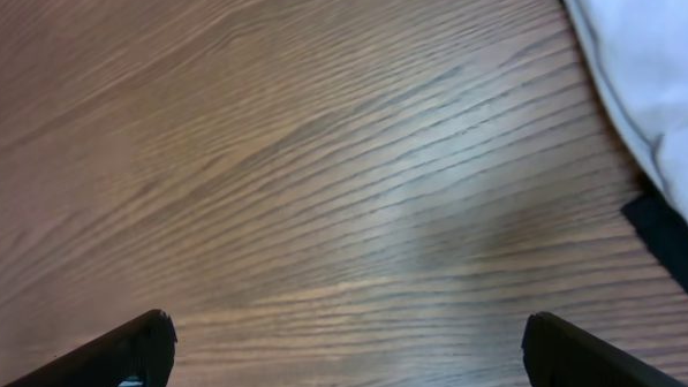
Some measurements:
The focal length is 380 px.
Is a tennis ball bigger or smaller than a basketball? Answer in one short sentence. A tennis ball is smaller than a basketball.
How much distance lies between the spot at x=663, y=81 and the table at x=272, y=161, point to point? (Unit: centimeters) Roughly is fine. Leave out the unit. 23
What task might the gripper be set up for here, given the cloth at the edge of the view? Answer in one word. Folding
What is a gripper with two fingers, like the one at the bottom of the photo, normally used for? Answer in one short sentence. It is used to grasp and hold objects.
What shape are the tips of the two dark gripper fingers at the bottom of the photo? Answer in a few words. Blunt, with rounded corners
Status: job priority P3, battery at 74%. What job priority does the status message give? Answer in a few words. Priority P3
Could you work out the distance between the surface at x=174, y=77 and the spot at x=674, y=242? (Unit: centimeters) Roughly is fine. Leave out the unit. 36
